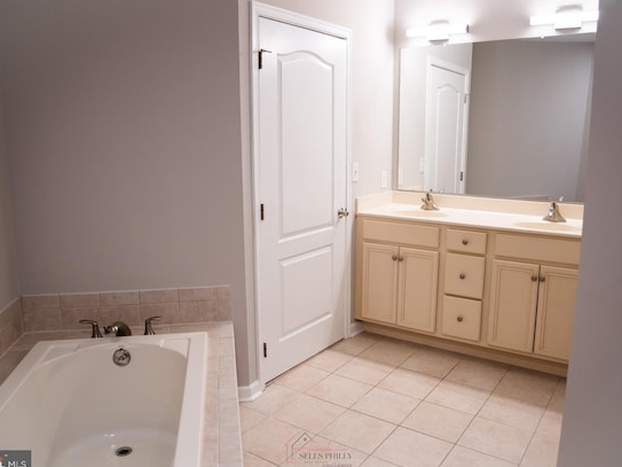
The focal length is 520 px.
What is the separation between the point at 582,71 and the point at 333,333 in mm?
2301

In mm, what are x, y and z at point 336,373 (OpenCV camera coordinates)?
(155, 856, 3189)

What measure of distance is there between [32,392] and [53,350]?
0.23 m

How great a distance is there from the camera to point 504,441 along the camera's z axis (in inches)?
98.8

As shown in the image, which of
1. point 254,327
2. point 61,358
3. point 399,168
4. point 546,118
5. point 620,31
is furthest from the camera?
point 399,168

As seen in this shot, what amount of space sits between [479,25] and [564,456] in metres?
2.76

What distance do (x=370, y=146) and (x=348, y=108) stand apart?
1.34 ft

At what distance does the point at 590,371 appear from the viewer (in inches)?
70.0

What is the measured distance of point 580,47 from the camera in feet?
10.5

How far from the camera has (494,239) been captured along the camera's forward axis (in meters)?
3.12

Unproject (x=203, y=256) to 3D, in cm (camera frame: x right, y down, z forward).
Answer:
(-55, 12, 266)

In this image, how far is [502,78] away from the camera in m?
3.49

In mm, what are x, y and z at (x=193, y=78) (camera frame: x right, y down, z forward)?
(-567, -744, 2511)

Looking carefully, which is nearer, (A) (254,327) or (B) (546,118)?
(A) (254,327)

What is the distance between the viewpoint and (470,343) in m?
3.35

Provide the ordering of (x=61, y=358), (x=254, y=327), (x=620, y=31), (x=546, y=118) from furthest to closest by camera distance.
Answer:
(x=546, y=118) → (x=254, y=327) → (x=61, y=358) → (x=620, y=31)

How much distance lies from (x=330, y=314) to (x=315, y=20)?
1.85 m

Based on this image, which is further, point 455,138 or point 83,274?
point 455,138

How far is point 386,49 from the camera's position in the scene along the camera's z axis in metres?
3.78

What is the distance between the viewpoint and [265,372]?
297 centimetres

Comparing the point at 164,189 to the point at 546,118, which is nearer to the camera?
the point at 164,189

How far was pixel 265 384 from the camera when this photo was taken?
2988 mm

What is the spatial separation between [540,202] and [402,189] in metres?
1.00
